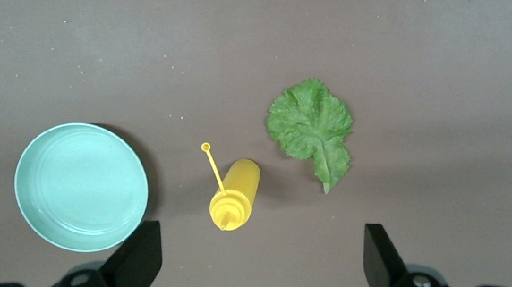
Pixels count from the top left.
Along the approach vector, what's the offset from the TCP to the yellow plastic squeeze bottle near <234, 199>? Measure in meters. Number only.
0.216
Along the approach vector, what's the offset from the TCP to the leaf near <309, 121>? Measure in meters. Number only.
0.355
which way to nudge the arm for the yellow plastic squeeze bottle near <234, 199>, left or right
left
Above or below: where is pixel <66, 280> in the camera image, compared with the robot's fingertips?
below
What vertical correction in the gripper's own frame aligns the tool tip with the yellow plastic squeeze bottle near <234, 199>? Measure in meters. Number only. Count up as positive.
-0.071
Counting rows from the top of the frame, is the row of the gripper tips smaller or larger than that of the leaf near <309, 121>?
larger
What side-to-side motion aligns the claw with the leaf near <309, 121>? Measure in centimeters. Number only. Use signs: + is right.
4.4
